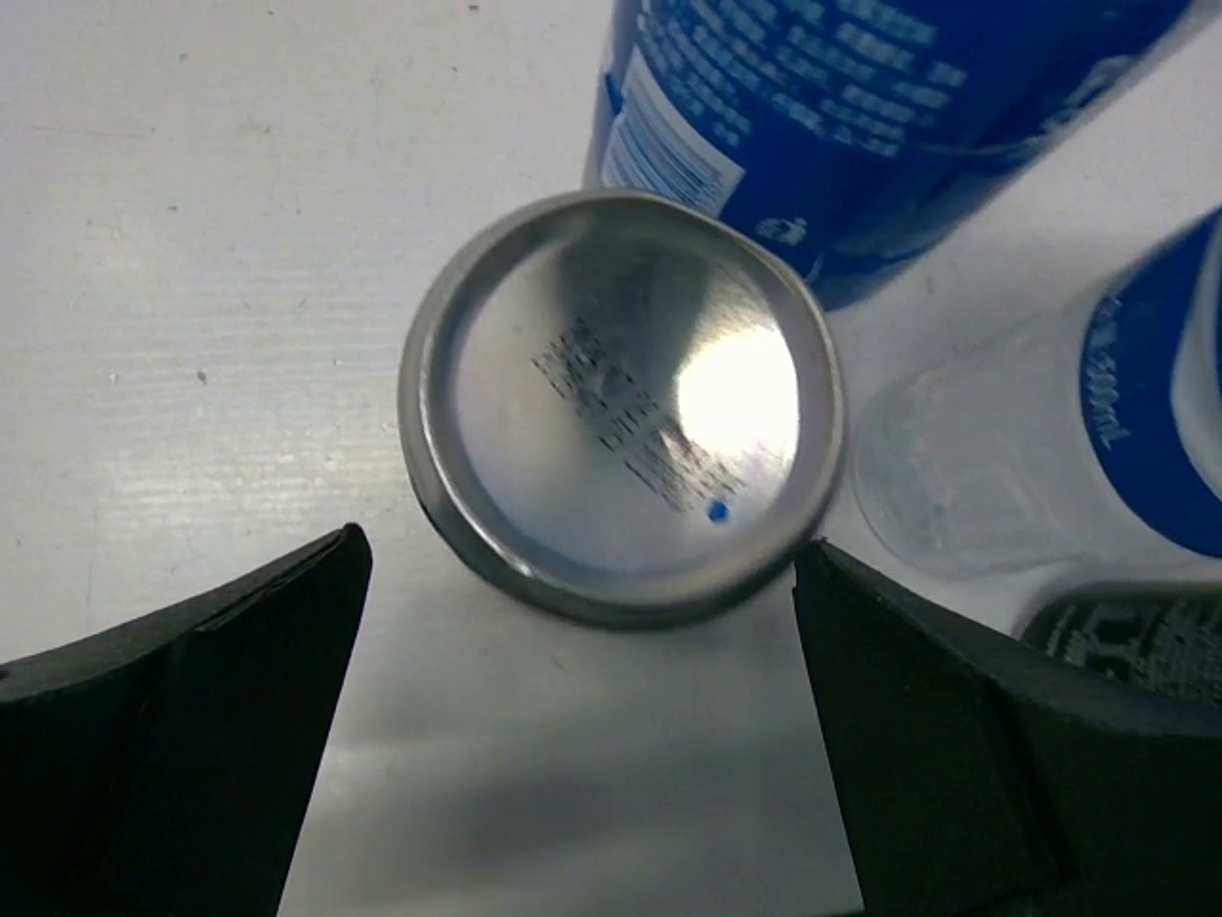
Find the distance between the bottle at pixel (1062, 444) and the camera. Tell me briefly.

About 14.0cm from the camera.

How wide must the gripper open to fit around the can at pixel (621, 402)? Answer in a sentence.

I'd estimate 4.8cm.

